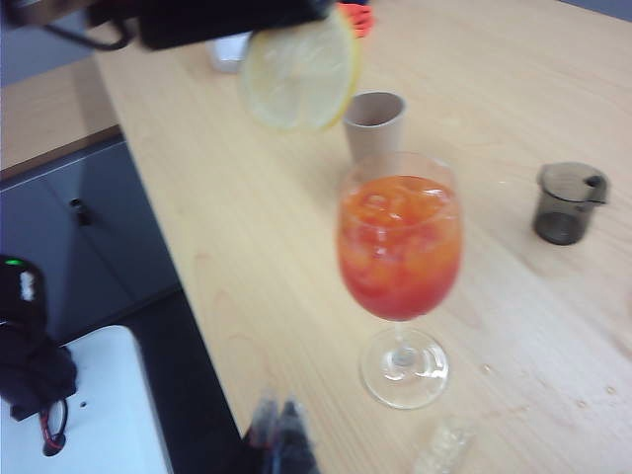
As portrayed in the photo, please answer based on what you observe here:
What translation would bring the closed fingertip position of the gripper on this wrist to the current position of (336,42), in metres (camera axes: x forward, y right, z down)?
(0.098, 0.015, -0.120)

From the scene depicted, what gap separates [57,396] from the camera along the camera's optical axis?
0.419m

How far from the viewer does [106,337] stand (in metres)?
0.481

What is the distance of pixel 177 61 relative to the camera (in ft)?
2.969

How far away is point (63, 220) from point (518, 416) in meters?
1.075

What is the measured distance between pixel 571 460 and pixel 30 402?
0.441m

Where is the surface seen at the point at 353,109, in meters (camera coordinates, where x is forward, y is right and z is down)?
(0.529, 0.037, -0.149)

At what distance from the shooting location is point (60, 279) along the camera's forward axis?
118.3 centimetres

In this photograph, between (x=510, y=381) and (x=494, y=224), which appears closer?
(x=510, y=381)

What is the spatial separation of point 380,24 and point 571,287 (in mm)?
657

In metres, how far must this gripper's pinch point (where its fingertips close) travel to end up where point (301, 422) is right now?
0.292

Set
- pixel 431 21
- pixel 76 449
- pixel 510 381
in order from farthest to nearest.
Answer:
pixel 431 21 → pixel 76 449 → pixel 510 381

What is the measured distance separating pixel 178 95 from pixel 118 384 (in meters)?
0.540

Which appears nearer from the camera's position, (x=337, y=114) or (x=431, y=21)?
(x=337, y=114)

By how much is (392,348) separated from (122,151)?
2.851 feet

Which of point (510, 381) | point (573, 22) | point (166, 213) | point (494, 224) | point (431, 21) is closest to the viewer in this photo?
point (510, 381)

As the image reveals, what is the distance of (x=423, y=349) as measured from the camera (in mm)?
388

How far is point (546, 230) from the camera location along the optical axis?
0.442m

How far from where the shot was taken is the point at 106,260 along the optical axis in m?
1.203

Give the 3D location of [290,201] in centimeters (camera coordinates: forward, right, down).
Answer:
(55.5, -3.8, -4.2)

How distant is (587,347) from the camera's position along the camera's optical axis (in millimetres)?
369

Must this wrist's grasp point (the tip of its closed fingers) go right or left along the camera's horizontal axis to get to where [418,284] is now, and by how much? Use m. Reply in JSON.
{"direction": "right", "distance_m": 0.061}

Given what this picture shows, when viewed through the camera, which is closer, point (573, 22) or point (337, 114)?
point (337, 114)

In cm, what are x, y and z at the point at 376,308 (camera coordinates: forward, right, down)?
(25.9, 3.2, 4.2)

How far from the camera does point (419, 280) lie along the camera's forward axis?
0.239m

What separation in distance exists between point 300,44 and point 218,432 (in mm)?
1127

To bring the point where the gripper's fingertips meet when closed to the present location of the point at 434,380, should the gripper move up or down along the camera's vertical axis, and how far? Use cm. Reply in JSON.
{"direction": "down", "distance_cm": 8.1}
